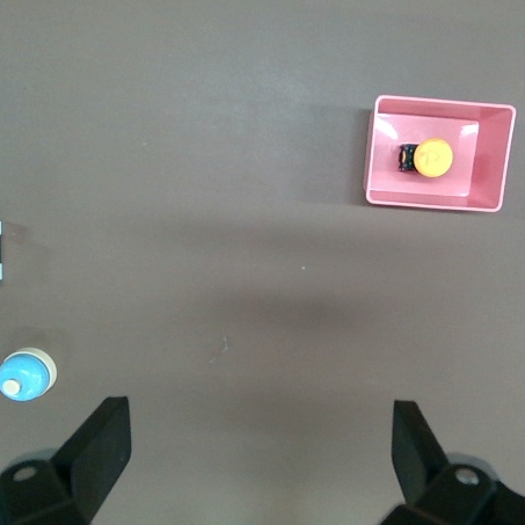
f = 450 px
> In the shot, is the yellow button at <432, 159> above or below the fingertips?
above
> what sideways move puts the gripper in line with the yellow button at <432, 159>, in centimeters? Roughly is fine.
right 15 cm
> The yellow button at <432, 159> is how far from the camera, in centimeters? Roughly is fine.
approx. 45 cm
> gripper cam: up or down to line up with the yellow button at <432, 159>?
up
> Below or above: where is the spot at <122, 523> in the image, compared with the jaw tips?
below
